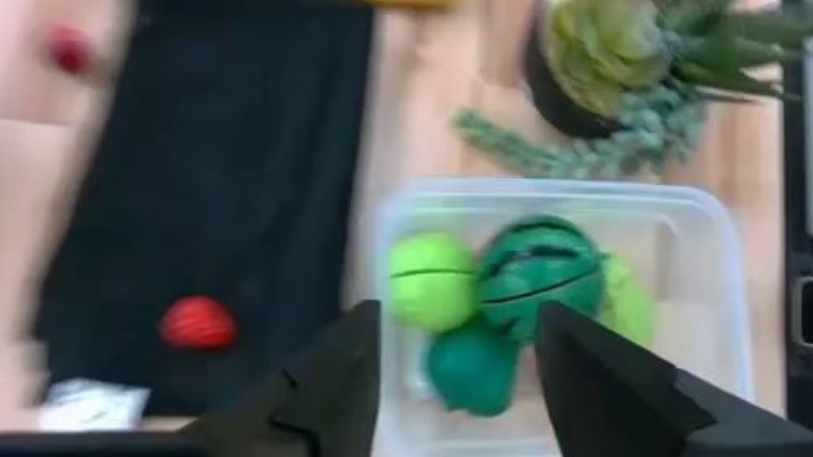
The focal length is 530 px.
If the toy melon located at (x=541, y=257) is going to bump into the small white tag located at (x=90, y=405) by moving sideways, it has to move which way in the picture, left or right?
Left.
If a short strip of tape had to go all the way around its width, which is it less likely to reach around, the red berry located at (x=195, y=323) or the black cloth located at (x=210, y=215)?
The black cloth.
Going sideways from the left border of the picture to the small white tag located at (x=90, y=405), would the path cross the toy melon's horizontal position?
No.
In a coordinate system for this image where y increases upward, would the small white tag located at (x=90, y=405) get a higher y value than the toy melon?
No.
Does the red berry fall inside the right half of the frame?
No.
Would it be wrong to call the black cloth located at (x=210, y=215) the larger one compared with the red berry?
No.
